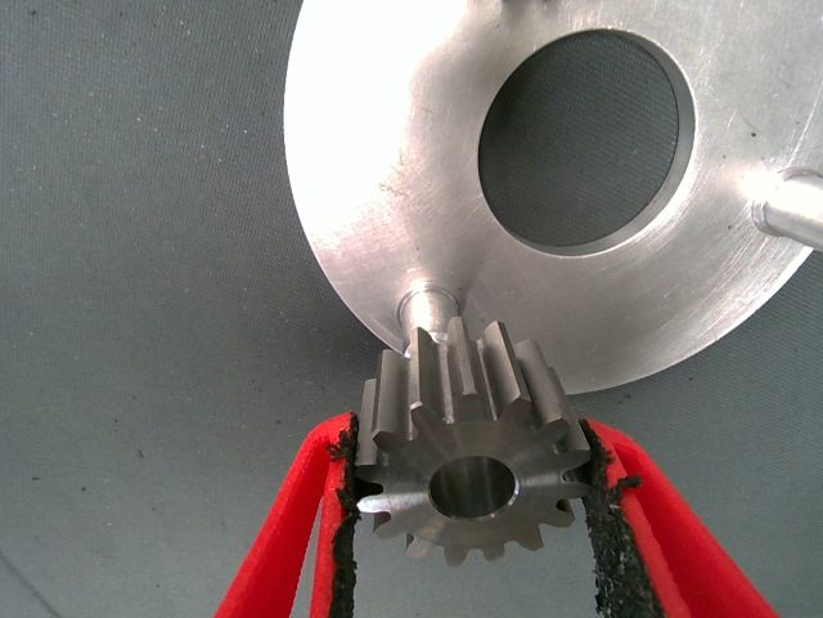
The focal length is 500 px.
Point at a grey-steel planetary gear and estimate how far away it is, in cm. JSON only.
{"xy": [472, 444], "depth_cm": 8.0}
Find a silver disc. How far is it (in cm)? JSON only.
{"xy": [395, 80], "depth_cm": 10.6}
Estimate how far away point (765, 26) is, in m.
0.11
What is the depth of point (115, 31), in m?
0.10
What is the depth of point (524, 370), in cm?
8.9
